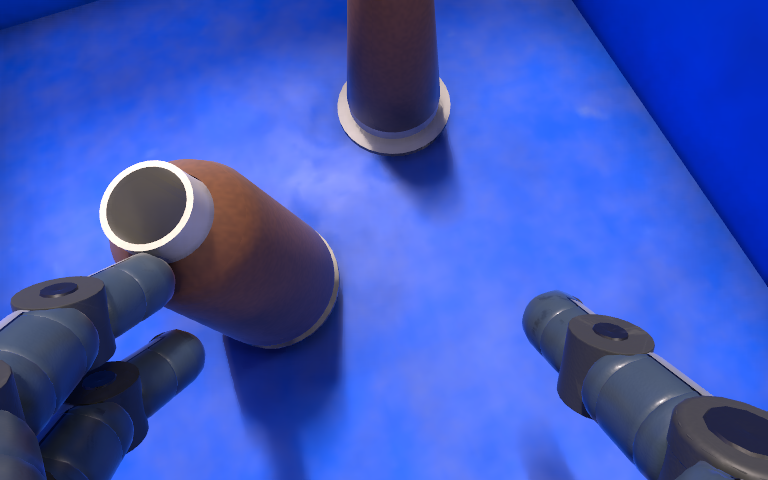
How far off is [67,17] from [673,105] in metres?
0.377

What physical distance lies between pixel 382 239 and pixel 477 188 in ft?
0.195

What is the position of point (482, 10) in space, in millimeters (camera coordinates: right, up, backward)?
(63, 147, -286)

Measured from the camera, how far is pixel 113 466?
90 millimetres

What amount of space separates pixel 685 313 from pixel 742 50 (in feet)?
0.395

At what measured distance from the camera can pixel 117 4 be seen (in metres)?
0.300

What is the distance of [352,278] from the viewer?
0.758ft

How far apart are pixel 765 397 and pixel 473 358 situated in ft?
0.435

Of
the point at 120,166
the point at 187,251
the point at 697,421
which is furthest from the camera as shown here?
the point at 120,166

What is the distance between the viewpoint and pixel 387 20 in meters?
0.181

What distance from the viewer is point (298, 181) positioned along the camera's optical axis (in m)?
0.251

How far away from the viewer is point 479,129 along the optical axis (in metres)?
0.257

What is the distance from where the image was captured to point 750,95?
0.196 metres

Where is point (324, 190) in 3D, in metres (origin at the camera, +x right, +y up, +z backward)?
(-0.033, 0.027, -0.248)

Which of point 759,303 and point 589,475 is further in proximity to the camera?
point 759,303

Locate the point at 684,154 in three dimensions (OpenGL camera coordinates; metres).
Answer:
(0.162, 0.046, -0.242)

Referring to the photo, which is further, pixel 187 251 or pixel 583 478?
pixel 583 478

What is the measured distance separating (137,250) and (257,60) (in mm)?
201

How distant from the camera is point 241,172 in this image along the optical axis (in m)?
0.254

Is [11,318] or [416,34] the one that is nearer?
[11,318]

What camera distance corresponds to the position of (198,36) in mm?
288

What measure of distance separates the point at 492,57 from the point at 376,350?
7.39 inches

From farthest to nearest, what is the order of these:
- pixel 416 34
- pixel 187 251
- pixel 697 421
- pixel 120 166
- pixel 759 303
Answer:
pixel 120 166 → pixel 759 303 → pixel 416 34 → pixel 187 251 → pixel 697 421
